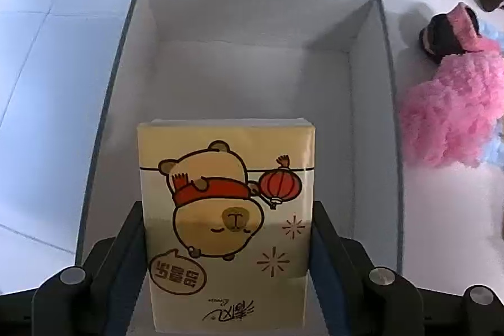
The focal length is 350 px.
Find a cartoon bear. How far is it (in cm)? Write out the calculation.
Pixel: (217, 216)
Endpoints: (173, 213), (259, 191)
Apparent span = sqrt((259 - 173)**2 + (213 - 191)**2) = 89 px
True span ~ 2.4 cm
Distance = focal length * true span / apparent span = 350 * 2.4 / 89 = 9.4 cm
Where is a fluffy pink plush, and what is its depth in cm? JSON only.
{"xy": [448, 114], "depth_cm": 23.9}
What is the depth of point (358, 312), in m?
0.062
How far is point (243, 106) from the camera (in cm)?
30.7
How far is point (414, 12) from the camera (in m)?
0.346
